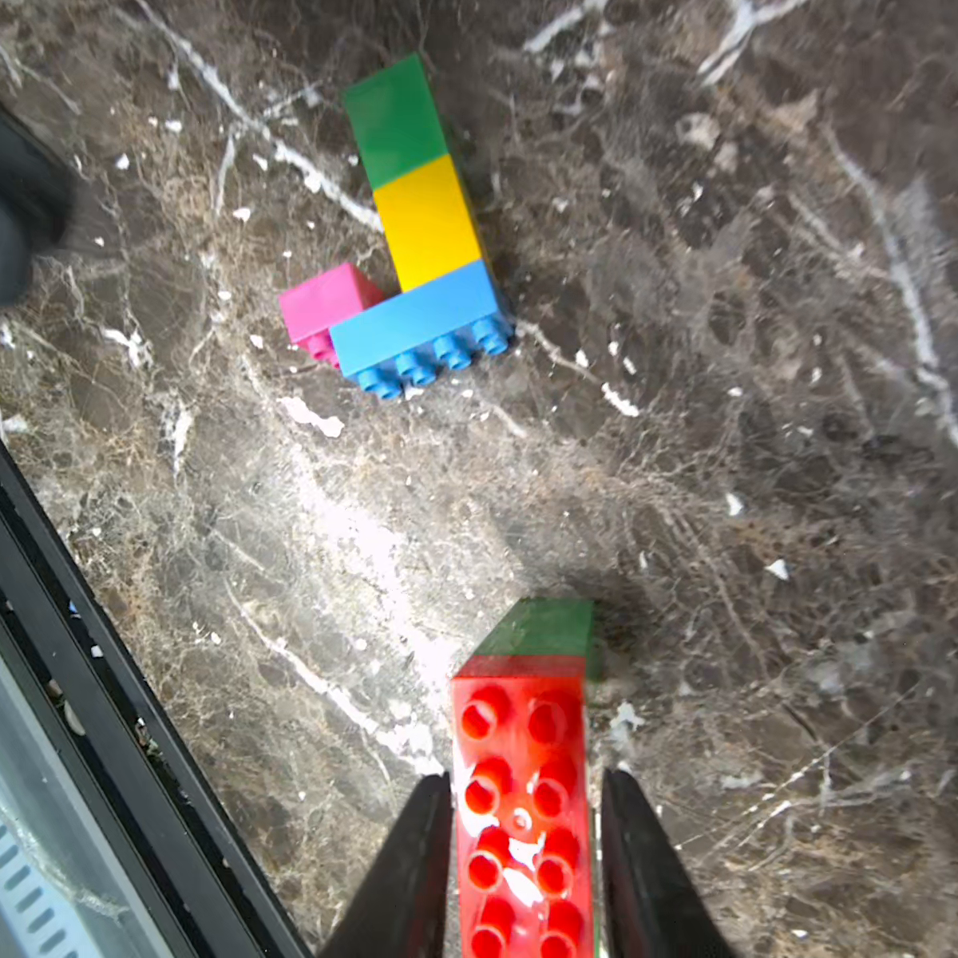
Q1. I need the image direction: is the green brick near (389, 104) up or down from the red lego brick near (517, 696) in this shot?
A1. Up

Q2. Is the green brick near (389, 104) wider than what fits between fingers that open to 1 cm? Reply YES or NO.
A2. YES

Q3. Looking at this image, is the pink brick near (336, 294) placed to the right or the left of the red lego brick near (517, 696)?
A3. Left

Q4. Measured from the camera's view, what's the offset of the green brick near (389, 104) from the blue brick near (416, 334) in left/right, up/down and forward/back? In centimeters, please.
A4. Left: 1.0 cm, up: 8.0 cm and forward: 0.2 cm

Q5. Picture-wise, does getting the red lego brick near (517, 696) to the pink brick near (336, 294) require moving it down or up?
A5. Up

